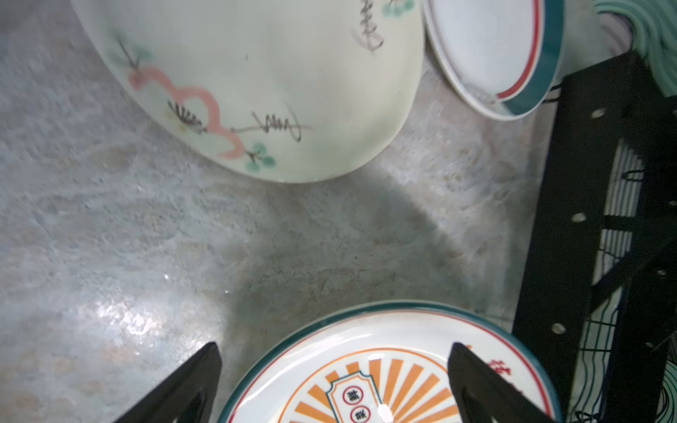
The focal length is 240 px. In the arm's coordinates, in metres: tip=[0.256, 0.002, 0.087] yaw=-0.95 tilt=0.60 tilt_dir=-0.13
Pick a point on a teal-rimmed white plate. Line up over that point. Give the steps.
Teal-rimmed white plate: at (512, 55)
Going straight down, the gripper lands at: (317, 327)
Gap right in the image ~ 0.232 m
Gap up in the image ~ 0.198 m
Image right, in the arm's axes = (cos(yaw), sin(yaw)) = (cos(-0.95), sin(-0.95)) = (0.582, -0.813)
Image up, in the arm's axes = (-sin(yaw), cos(yaw)) = (0.813, 0.582)
Move = gap right * image right + gap up * image up = 0.232 * (0.582, -0.813) + 0.198 * (0.813, 0.582) = (0.296, -0.073) m
New position = tip + move = (0.256, 0.002) + (0.296, -0.073) = (0.552, -0.071) m
Length of the move = sqrt(0.296**2 + (-0.073)**2) = 0.305 m
Lined up to begin with (within 0.02 m)? 0.305 >= 0.02, so no
